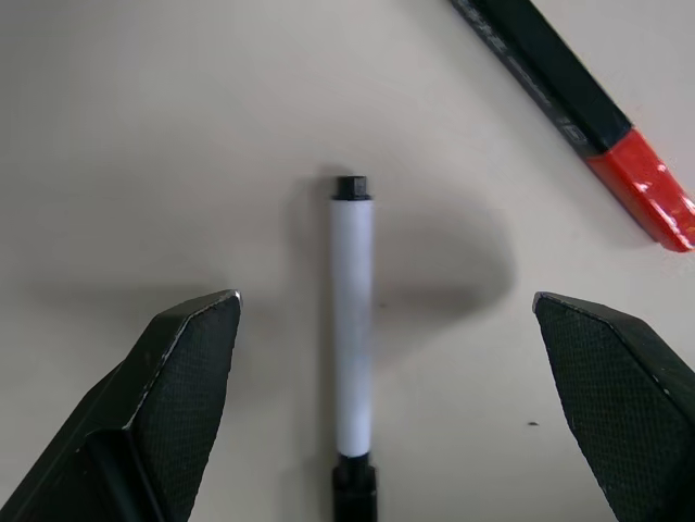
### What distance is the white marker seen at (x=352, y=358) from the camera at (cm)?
10.5 cm.

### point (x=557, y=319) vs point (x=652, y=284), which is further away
Point (x=652, y=284).

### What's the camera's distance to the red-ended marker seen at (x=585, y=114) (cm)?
9.4 cm.

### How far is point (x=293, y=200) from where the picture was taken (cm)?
10.0 cm.

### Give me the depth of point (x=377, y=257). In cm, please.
10.3 cm.

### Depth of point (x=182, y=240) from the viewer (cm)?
10.0 cm.

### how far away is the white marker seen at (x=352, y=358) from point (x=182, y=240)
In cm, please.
5.0 cm.

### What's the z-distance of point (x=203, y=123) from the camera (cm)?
9.5 cm.

